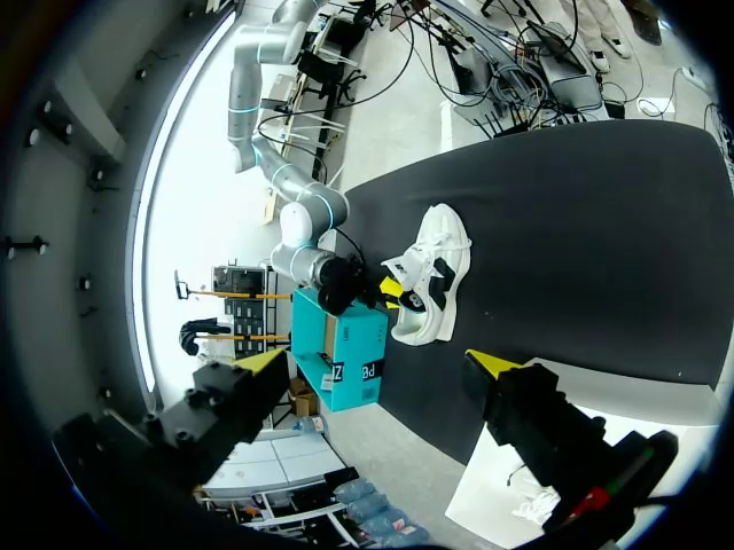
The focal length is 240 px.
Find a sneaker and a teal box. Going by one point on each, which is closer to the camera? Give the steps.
Sneaker: at (431, 268), depth: about 42.9 cm
Teal box: at (356, 335), depth: about 59.8 cm
Depths: 42.9 < 59.8
Closer: sneaker
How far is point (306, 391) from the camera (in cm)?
301.1
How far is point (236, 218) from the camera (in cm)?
283.3
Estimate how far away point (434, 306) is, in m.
0.43
